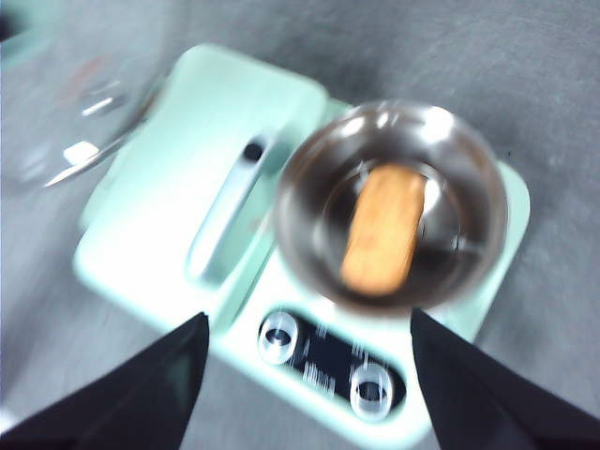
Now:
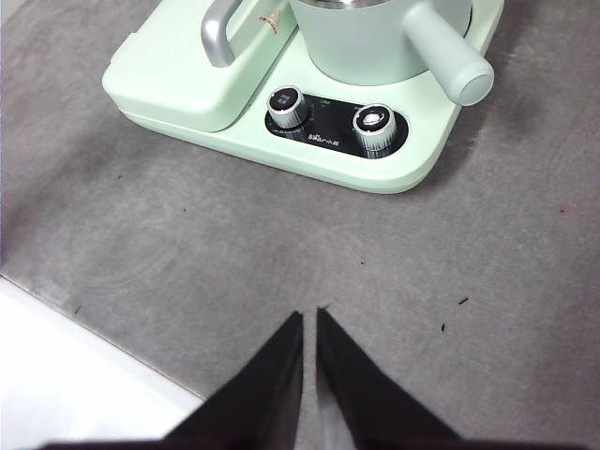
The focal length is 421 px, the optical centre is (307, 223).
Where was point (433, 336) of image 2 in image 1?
out of view
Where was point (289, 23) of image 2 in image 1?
hidden
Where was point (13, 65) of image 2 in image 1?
out of view
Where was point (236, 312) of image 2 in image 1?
out of view
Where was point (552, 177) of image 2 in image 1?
hidden
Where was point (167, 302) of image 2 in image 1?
out of view
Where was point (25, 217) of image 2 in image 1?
[14, 344]
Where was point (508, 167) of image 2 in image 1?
hidden
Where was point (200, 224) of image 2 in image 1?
hidden
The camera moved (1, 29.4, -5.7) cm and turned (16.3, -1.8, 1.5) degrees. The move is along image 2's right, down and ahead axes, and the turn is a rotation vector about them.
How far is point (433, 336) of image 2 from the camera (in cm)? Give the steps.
Match in image 1: out of view, so can't triangulate
Depth ≈ 31.9 cm
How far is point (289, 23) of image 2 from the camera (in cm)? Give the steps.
Match in image 1: hidden, so can't triangulate
Depth ≈ 42.5 cm
